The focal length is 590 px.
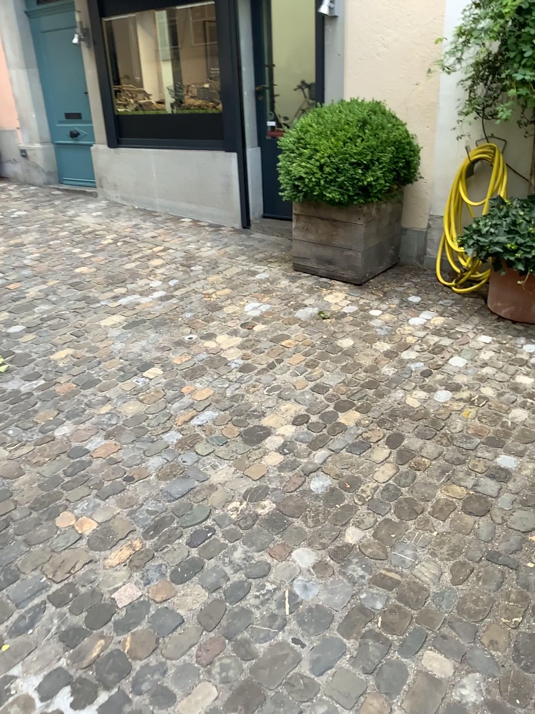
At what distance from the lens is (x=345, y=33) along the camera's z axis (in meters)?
4.31

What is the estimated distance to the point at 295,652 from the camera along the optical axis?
161cm

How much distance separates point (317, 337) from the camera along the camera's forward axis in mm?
3402

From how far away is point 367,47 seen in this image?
4195 millimetres

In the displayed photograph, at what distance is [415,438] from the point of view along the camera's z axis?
8.25 feet

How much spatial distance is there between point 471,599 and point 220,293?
2.68 meters

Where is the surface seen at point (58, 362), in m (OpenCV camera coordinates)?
(-1.11, 0.07, 3.17)

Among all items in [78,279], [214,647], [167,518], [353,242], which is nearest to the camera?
[214,647]

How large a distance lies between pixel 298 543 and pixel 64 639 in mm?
762

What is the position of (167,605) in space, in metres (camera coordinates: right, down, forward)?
(-0.30, 0.76, 1.77)

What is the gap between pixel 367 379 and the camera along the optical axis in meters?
2.97

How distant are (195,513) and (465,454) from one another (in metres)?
1.11

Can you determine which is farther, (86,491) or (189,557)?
(86,491)

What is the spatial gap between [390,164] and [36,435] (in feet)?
8.59

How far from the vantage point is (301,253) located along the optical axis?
4379mm

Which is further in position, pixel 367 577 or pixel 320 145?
pixel 320 145

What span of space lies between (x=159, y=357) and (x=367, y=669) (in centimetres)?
201

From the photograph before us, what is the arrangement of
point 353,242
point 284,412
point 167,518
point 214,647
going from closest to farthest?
point 214,647
point 167,518
point 284,412
point 353,242

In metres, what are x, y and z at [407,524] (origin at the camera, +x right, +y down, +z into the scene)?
(0.49, 0.61, 2.05)

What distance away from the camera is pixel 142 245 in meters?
4.98

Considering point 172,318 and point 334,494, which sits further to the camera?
point 172,318

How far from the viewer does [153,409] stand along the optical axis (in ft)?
8.96

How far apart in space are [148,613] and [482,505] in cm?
121
